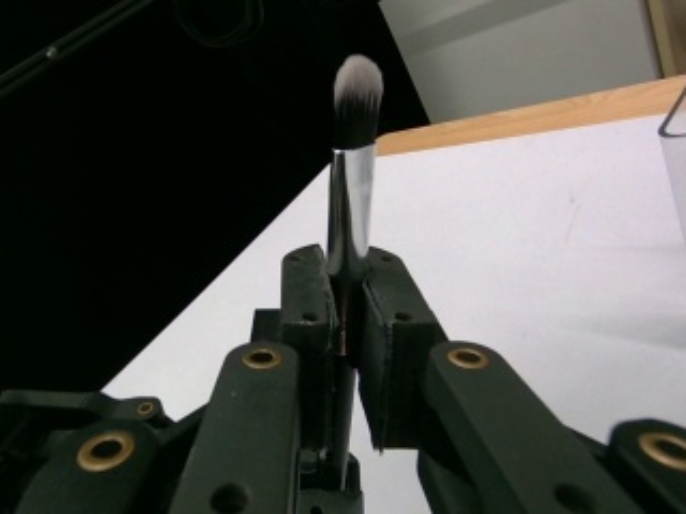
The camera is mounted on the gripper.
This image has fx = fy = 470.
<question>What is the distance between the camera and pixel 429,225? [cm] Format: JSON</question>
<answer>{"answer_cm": 40.3}</answer>
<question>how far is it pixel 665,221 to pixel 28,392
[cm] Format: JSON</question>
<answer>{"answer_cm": 32.4}</answer>
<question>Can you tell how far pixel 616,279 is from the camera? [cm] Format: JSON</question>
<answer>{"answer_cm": 26.9}</answer>
